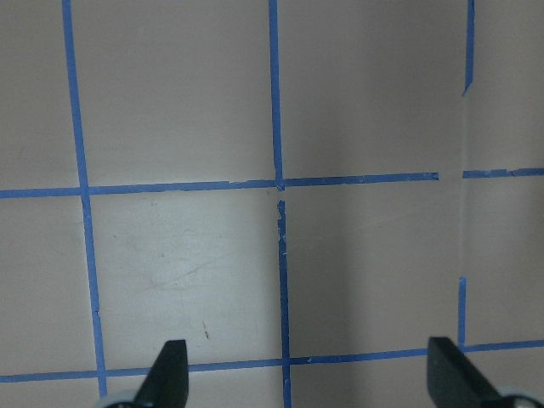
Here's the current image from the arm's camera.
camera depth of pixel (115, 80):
0.462 meters
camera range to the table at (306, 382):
0.550 meters
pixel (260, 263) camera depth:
0.514 meters
